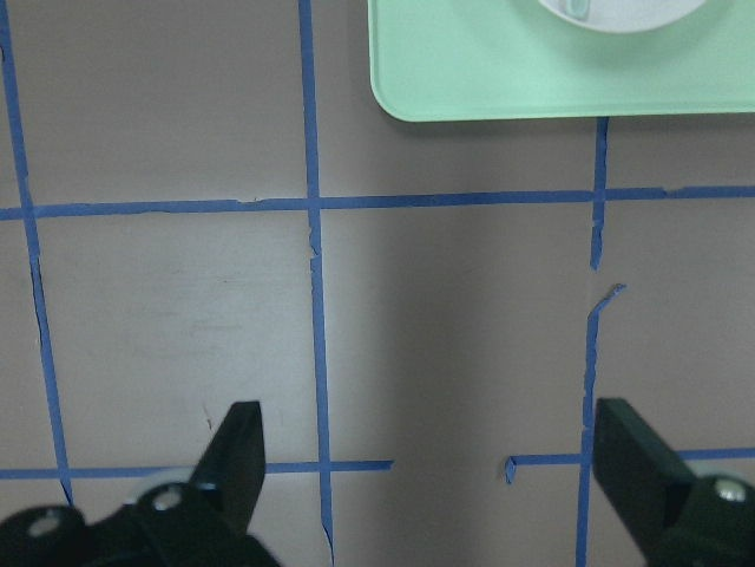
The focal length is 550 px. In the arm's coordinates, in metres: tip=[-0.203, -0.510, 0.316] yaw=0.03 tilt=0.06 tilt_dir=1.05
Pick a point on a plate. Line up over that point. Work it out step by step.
Plate: pixel (609, 23)
Spot straight below the gripper: (397, 268)
Gap right in the image ≈ 0.172 m
Gap up in the image ≈ 0.198 m
Image right, in the arm's axes = (cos(yaw), sin(yaw)) = (cos(0.03), sin(0.03)) = (1.000, 0.030)
Image up, in the arm's axes = (-sin(yaw), cos(yaw)) = (-0.030, 1.000)
Move = gap right × image right + gap up × image up = 0.172 × (1.000, 0.030) + 0.198 × (-0.030, 1.000) = (0.166, 0.203) m
Target = tip + move = (-0.203, -0.510) + (0.166, 0.203) = (-0.037, -0.307) m
Distance to move = √(0.166² + 0.203²) = 0.262 m
Lined up before the move (within 0.02 m)? 0.262 ≥ 0.02, so no
